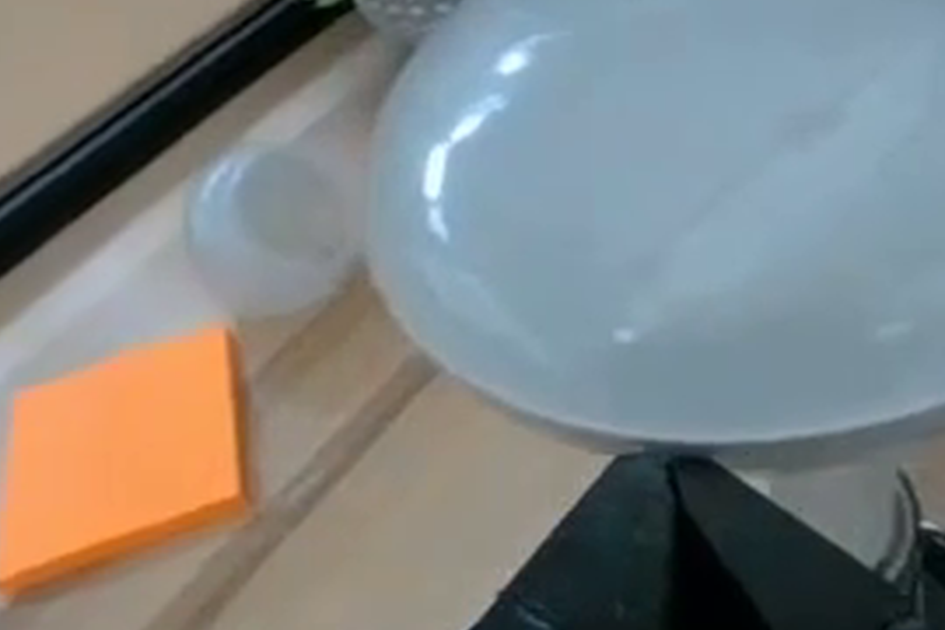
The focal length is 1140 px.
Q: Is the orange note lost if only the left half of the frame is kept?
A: No.
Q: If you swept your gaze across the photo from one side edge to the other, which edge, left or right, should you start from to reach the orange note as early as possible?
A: Left.
